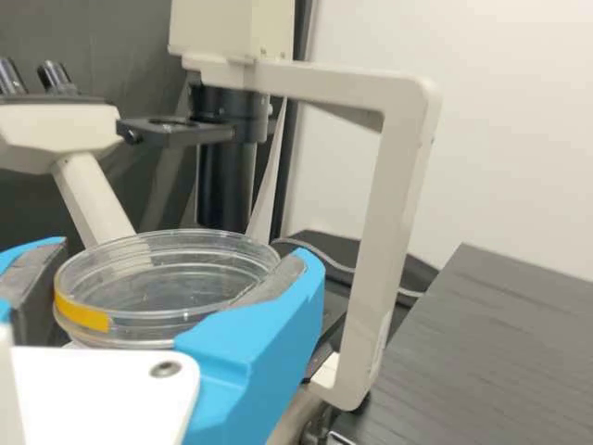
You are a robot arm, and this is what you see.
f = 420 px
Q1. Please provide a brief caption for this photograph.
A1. Robotic gripper holding a petri dish near a microscope

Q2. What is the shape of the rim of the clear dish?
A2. Circular

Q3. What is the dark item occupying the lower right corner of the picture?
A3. It is a dark surface with a wood-grain appearance, resembling a tabletop.

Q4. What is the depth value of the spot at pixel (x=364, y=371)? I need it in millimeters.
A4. 279 mm.

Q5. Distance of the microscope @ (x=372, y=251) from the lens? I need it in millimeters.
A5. 256 mm.

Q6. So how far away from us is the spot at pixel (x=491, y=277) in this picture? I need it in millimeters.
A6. 575 mm.

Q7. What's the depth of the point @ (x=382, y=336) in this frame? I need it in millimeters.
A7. 280 mm.

